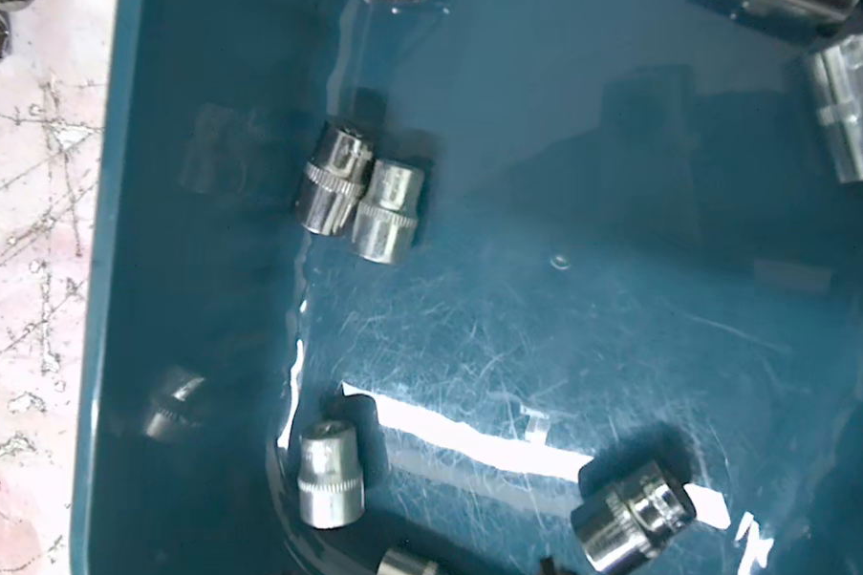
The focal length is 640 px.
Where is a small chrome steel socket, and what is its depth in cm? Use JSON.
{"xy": [624, 525], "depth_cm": 15.5}
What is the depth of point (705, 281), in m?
0.15
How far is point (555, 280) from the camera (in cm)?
16.2
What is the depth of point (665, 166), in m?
0.15
